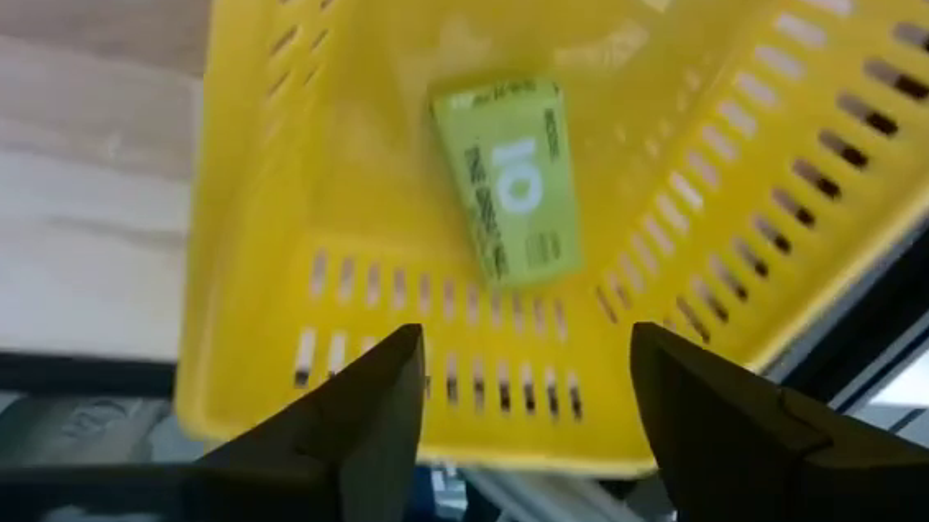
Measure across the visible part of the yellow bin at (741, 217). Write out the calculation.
Physical size ≈ 12.6 cm
Opposite edges: (191, 222), (913, 222)
Size in pixels = 913 − 191 = 722 px
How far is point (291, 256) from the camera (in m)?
0.14
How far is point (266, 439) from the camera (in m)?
0.06
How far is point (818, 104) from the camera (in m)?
0.11
